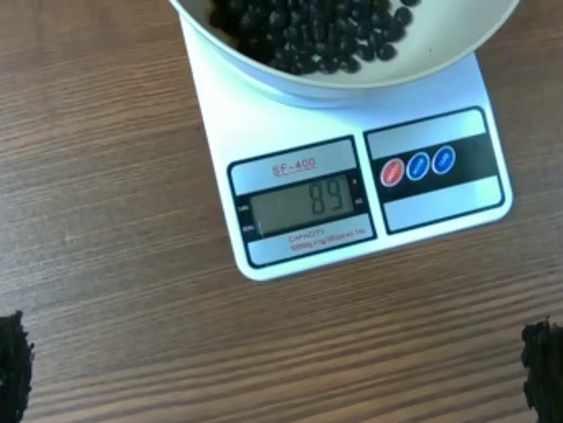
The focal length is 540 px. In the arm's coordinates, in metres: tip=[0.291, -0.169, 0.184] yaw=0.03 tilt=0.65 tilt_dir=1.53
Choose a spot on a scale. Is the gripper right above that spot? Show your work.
Scale: pixel (372, 175)
Spot straight below the gripper: (268, 296)
Gap right in the image ≈ 0.053 m
Gap up in the image ≈ 0.062 m
Image right, in the arm's axes = (cos(yaw), sin(yaw)) = (cos(0.03), sin(0.03)) = (1.000, 0.030)
Image up, in the arm's axes = (-sin(yaw), cos(yaw)) = (-0.030, 1.000)
Move = gap right · image right + gap up · image up = 0.053 · (1.000, 0.030) + 0.062 · (-0.030, 1.000) = (0.051, 0.064) m
Goal = tip + move = (0.291, -0.169) + (0.051, 0.064) = (0.342, -0.105) m
Distance to move = √(0.051² + 0.064²) = 0.082 m
Lined up (within 0.02 m)? 0.082 ≥ 0.02, so no
